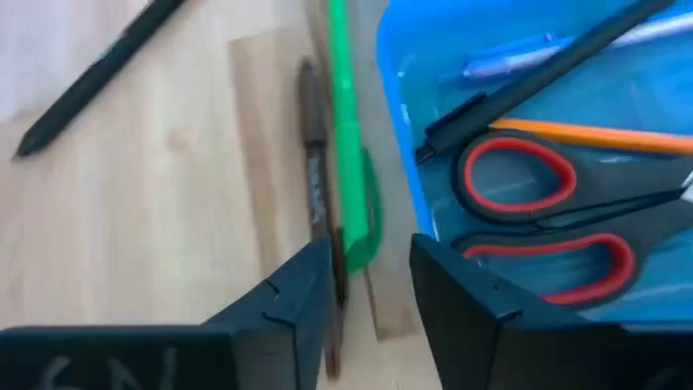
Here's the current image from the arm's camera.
For the green pen @ (349, 152) to have a larger x coordinate than the orange pencil @ (601, 134), which way must the x-axis increase across the image: left or right? Answer: left
After img = np.fliplr(img), which side of the green pen @ (349, 152) is the orange pencil @ (601, 134) on, left or right? Answer: left
